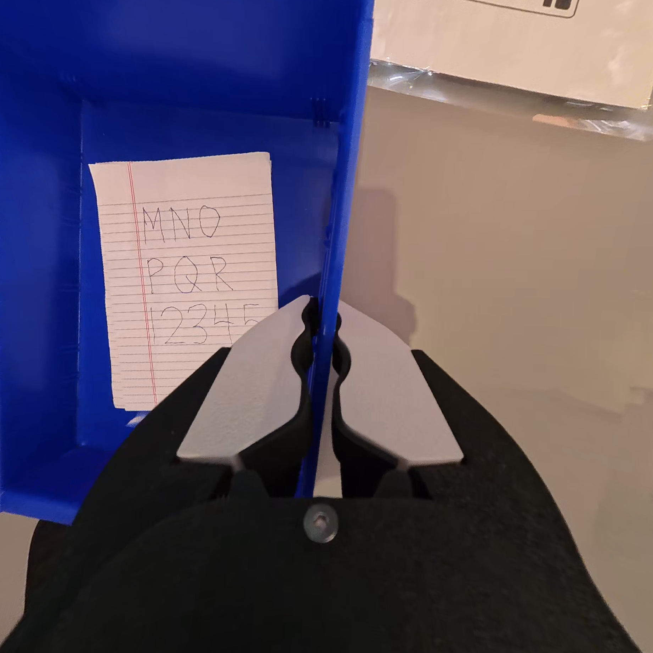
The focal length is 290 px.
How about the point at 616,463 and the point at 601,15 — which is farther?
the point at 616,463

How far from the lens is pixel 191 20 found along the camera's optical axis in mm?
127

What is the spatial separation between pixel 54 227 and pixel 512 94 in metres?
0.308

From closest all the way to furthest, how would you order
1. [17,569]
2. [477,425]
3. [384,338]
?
[477,425] < [384,338] < [17,569]

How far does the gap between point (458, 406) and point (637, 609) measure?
0.990 ft

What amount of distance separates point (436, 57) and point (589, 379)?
22.9 centimetres

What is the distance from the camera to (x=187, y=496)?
0.055 metres

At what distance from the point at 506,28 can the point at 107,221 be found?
0.937 feet

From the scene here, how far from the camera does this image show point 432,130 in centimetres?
18.3

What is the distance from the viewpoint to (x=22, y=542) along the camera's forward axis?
0.820ft

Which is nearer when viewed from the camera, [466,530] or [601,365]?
[466,530]

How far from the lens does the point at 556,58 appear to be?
0.170 m

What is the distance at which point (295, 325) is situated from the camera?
0.104 meters

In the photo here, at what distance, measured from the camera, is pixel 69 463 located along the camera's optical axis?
0.690ft

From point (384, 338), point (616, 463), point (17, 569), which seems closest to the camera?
point (384, 338)

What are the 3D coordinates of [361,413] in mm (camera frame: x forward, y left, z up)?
(73, -9, -22)

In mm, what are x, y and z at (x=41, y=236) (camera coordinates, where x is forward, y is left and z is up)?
(182, 185, 58)

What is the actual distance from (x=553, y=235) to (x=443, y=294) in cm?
7.7

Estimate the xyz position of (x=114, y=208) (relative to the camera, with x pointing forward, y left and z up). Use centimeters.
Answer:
(20.0, 15.0, 8.4)

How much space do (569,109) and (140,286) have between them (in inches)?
11.98

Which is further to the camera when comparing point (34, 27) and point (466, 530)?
point (34, 27)

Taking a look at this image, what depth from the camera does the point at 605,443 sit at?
198 millimetres

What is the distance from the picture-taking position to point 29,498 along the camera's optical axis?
182 mm
